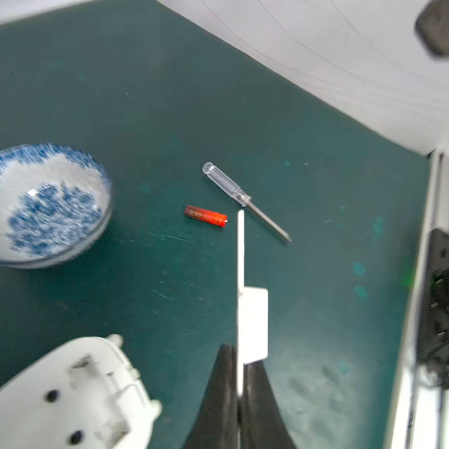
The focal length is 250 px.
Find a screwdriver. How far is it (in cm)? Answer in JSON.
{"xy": [210, 169], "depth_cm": 32.9}
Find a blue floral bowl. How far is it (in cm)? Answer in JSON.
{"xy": [30, 206], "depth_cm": 23.8}
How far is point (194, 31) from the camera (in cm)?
51.7
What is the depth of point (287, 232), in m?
0.32
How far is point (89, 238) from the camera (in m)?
0.20
